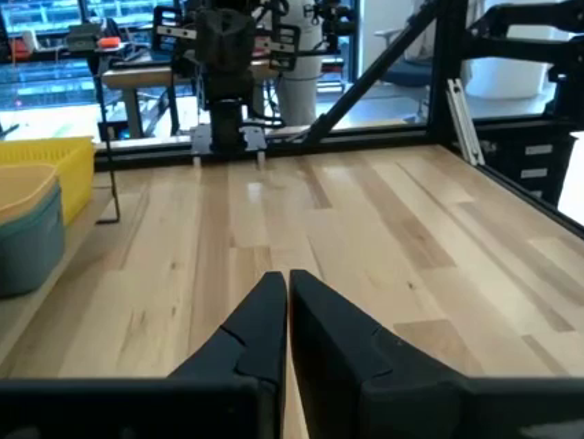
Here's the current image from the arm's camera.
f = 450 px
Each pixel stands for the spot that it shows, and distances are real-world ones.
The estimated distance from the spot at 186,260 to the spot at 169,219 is 4.4 inches.
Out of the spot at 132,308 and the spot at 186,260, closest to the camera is the spot at 132,308.
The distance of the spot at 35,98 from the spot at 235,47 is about 157.8 inches.
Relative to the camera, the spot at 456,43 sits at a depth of 29.3 inches.
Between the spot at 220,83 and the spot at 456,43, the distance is 15.3 inches.
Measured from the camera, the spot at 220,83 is 27.1 inches away.
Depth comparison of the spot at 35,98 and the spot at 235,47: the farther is the spot at 35,98.
